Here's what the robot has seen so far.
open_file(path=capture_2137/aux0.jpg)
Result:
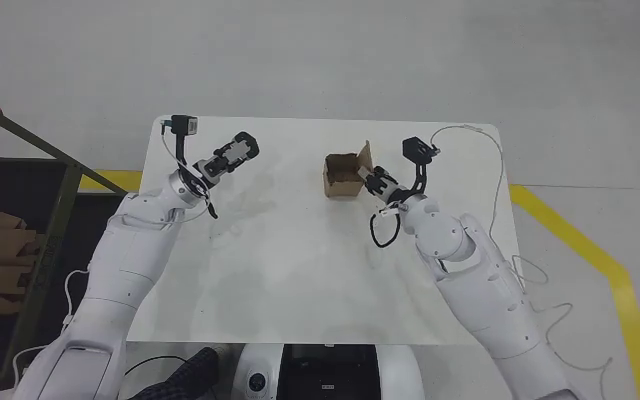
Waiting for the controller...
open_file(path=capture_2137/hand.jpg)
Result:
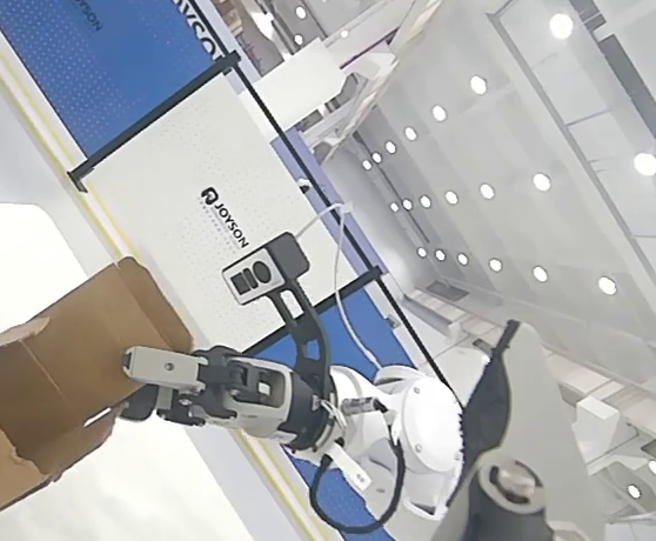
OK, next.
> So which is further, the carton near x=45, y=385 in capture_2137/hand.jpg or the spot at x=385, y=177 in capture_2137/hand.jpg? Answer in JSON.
{"value": "spot at x=385, y=177 in capture_2137/hand.jpg"}
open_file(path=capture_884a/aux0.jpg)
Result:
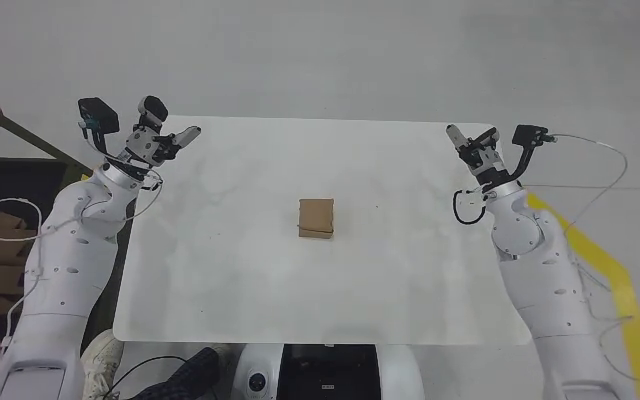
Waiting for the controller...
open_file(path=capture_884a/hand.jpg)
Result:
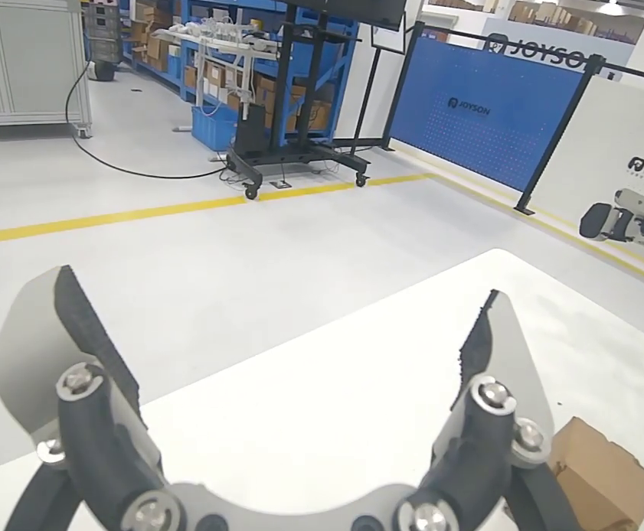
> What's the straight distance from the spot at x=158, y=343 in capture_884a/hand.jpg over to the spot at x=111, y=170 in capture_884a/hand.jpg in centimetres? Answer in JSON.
{"value_cm": 153}
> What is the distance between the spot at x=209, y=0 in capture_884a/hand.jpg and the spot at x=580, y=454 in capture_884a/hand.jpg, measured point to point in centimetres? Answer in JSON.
{"value_cm": 414}
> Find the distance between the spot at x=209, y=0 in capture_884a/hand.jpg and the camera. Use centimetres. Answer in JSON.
{"value_cm": 328}
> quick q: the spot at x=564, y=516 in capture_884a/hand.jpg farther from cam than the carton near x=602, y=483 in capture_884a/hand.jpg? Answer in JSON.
{"value": false}
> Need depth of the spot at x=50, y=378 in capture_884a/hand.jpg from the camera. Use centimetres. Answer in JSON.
{"value_cm": 8}
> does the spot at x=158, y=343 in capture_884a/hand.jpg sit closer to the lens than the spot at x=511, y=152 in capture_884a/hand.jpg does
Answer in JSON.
{"value": true}
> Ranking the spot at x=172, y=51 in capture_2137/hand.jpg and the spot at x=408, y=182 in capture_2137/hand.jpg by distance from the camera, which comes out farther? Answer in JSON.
{"value": "spot at x=408, y=182 in capture_2137/hand.jpg"}
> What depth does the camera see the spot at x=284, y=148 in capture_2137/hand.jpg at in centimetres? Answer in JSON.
{"value_cm": 313}
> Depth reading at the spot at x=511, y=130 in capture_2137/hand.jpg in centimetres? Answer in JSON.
{"value_cm": 598}
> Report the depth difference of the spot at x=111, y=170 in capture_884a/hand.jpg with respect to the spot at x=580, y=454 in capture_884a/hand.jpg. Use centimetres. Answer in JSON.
{"value_cm": 187}
